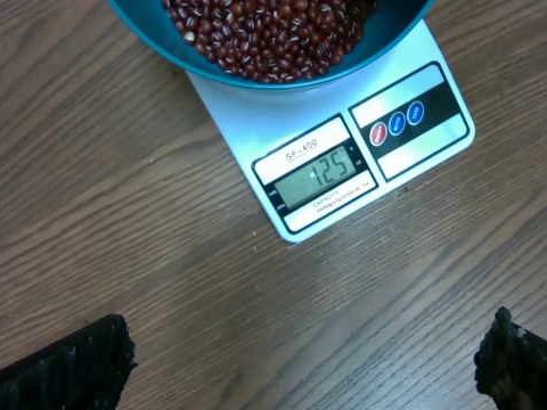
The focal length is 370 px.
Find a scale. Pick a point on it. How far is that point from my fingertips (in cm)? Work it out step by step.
Where the fingertips would meet: at (310, 337), depth ~ 9.5 cm
Scale: at (333, 141), depth ~ 24.2 cm
Forward = object depth - fingertip depth = 24.2 - 9.5 = 14.7 cm
Right of the fingertips ~ 1.4 cm
Down from the fingertips ~ -7.6 cm
Distance = sqrt(forward**2 + right**2 + down**2) = sqrt(14.7**2 + 1.4**2 + (-7.6)**2) = 16.6 cm
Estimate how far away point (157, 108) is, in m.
0.26
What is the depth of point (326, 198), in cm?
24.6
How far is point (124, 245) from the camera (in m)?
0.26
